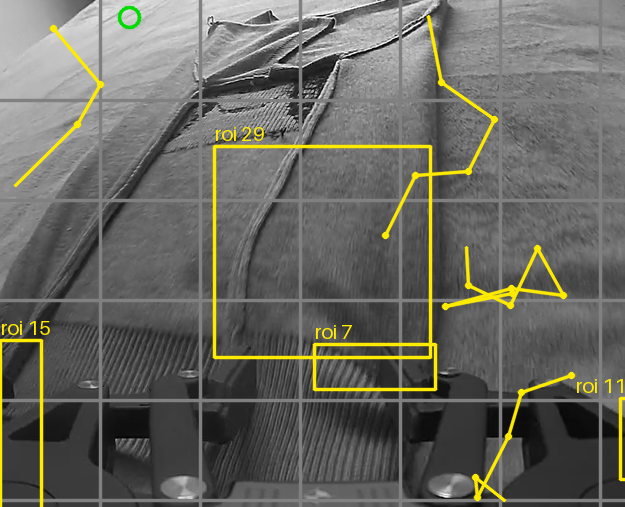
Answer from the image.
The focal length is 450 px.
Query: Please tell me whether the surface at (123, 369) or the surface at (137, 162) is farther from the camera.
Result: It would be the surface at (137, 162).
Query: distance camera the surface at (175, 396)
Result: The depth is 8.2 cm.
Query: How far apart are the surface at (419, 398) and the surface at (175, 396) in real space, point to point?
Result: Roughly 5.0 cm.
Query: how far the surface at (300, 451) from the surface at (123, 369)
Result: That's roughly 9.8 cm.
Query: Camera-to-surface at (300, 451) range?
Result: 13.8 cm, roughly.
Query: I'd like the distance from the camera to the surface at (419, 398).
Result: Approximately 9.2 cm.
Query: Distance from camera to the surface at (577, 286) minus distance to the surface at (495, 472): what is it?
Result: I'd say 5.2 cm.
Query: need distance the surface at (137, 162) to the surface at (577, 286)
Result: It comes to 30.3 cm.
